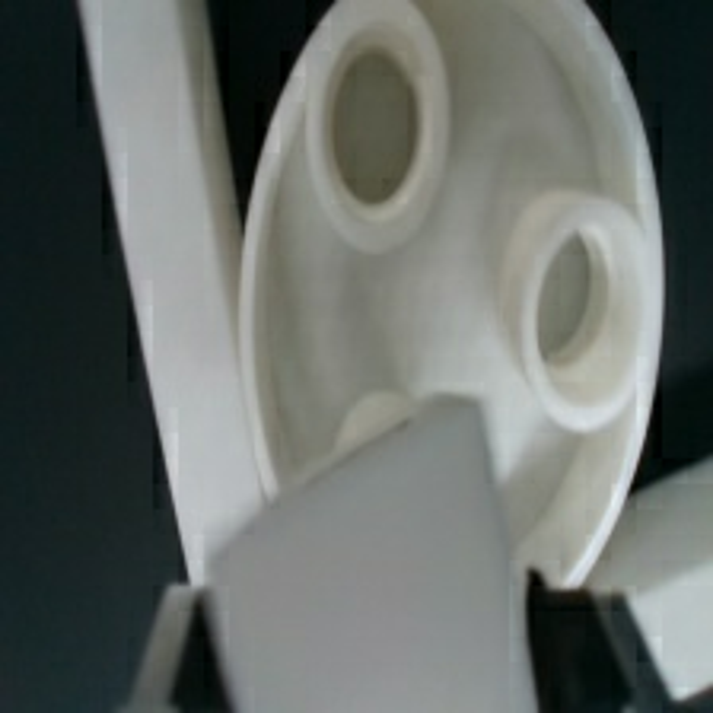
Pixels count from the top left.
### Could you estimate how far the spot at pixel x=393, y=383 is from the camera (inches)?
5.7 inches

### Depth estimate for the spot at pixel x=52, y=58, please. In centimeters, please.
13.7 centimeters

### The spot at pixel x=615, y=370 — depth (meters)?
0.126 meters

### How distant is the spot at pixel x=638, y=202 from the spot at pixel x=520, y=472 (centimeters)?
5.2 centimeters

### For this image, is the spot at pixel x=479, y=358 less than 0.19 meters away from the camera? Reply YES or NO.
YES

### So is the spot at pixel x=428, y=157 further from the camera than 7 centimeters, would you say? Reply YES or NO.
YES

